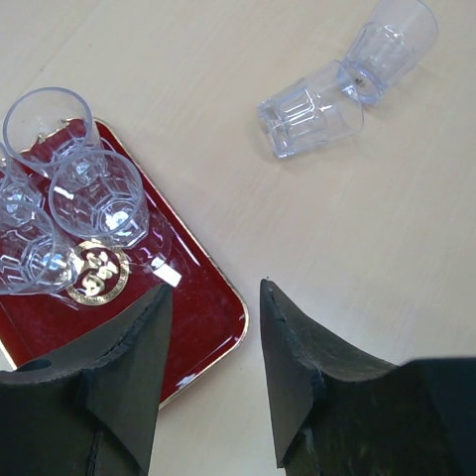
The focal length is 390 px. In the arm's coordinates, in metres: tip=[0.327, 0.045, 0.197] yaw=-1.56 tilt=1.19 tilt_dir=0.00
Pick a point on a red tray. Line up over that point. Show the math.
Red tray: pixel (30, 326)
Going straight down, the gripper lands at: (222, 331)
Offset right in the picture ≈ -0.153 m
Offset up in the picture ≈ 0.006 m
Picture right, in the arm's axes = (cos(yaw), sin(yaw)) = (cos(-1.56), sin(-1.56)) = (0.011, -1.000)
Picture up, in the arm's axes = (-sin(yaw), cos(yaw)) = (1.000, 0.011)
Move = offset right · picture right + offset up · picture up = -0.153 · (0.011, -1.000) + 0.006 · (1.000, 0.011) = (0.004, 0.153) m
New position = tip + move = (0.327, 0.045) + (0.004, 0.153) = (0.331, 0.198) m
Length of the move = √(0.004² + 0.153²) = 0.153 m
Lined up before moving (within 0.02 m)? 0.153 ≥ 0.02, so no
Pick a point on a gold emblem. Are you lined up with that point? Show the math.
Gold emblem: pixel (104, 272)
Going straight down, the gripper lands at: (222, 331)
Offset right in the picture ≈ -0.096 m
Offset up in the picture ≈ 0.049 m
Picture right, in the arm's axes = (cos(yaw), sin(yaw)) = (cos(-1.56), sin(-1.56)) = (0.011, -1.000)
Picture up, in the arm's axes = (-sin(yaw), cos(yaw)) = (1.000, 0.011)
Move = offset right · picture right + offset up · picture up = -0.096 · (0.011, -1.000) + 0.049 · (1.000, 0.011) = (0.048, 0.097) m
New position = tip + move = (0.327, 0.045) + (0.048, 0.097) = (0.375, 0.142) m
Length of the move = √(0.048² + 0.097²) = 0.108 m
Lined up (within 0.02 m)? 0.108 ≥ 0.02, so no
